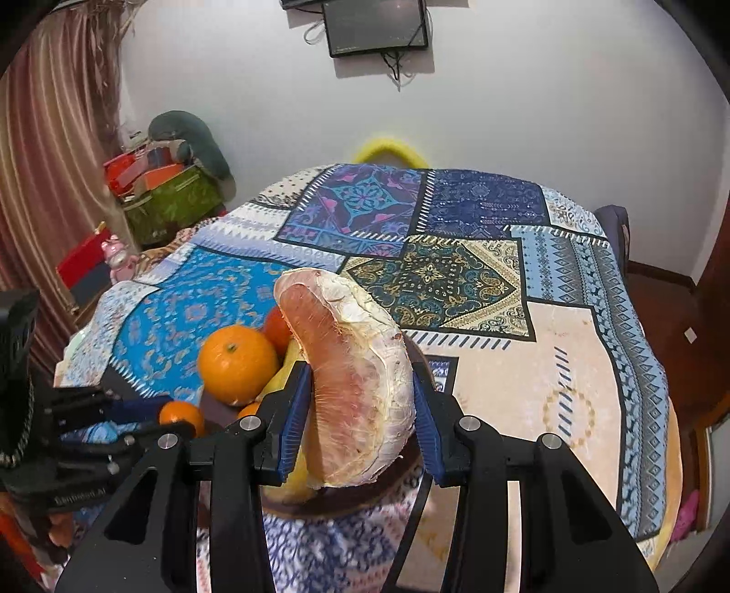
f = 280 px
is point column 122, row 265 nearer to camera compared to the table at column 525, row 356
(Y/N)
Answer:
N
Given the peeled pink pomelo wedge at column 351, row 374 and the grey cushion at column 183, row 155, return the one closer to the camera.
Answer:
the peeled pink pomelo wedge
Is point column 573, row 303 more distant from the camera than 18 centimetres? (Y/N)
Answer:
Y
